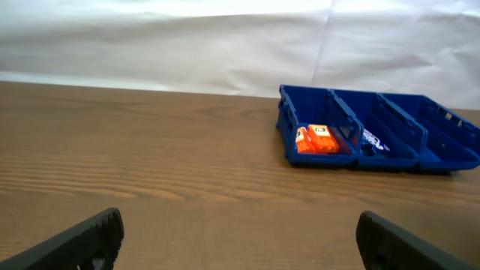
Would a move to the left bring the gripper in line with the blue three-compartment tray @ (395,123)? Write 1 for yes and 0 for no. 0
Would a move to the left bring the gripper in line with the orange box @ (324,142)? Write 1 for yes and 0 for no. 0
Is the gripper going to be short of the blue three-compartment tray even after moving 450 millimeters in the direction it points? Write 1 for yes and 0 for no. 0
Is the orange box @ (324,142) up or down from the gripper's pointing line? down
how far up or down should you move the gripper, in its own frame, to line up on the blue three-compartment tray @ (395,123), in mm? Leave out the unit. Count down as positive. 92
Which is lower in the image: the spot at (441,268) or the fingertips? the spot at (441,268)
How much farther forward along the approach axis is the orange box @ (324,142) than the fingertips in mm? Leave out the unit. 281
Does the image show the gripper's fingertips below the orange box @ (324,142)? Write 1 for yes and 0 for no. 1
